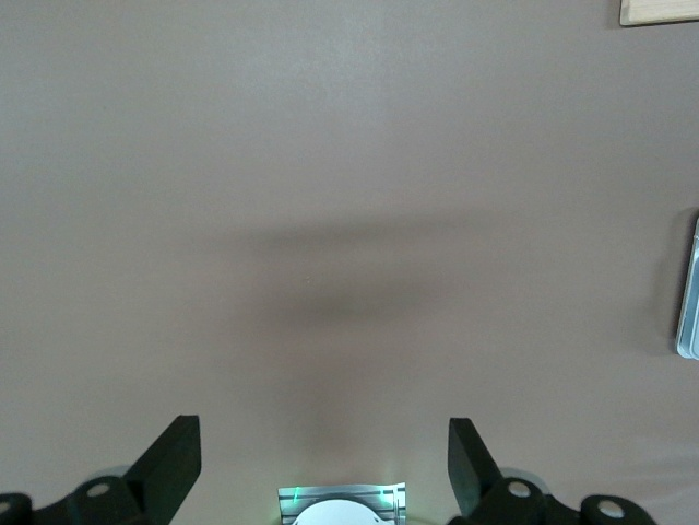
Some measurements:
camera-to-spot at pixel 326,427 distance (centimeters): 60
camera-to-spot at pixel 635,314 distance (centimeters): 55
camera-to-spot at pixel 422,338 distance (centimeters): 56
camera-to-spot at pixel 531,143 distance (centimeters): 48
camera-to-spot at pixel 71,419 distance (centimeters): 59
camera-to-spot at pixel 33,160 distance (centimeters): 48
